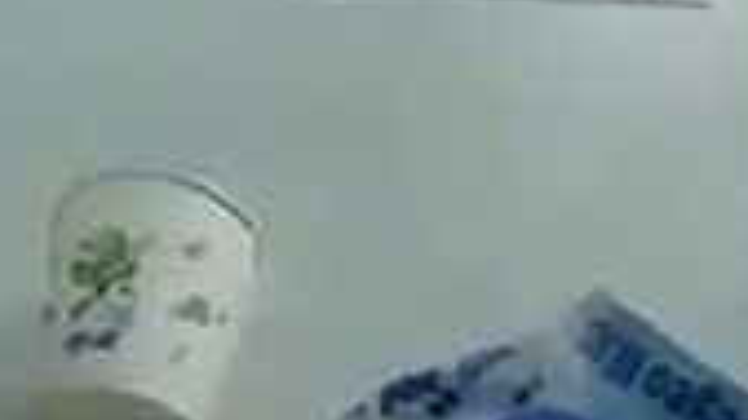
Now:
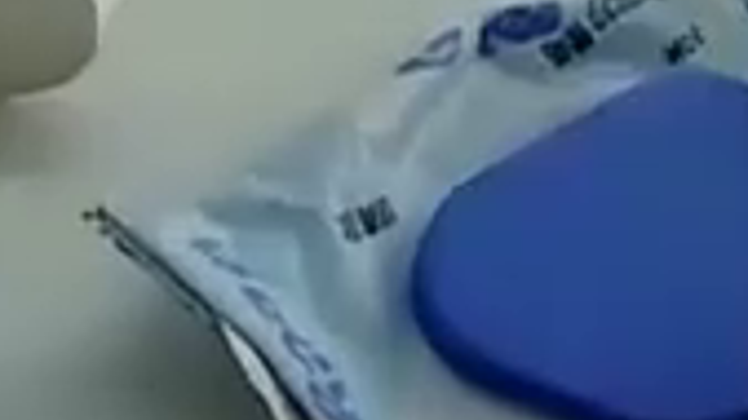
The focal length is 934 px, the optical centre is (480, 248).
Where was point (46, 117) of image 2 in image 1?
out of view
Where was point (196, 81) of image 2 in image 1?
out of view
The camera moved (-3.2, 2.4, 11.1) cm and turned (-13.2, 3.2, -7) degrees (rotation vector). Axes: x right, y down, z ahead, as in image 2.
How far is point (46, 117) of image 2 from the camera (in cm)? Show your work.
In image 1: out of view, so can't triangulate
Depth by eye: about 16.4 cm
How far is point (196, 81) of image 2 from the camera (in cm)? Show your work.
In image 1: out of view, so can't triangulate
Depth by eye: about 18.1 cm
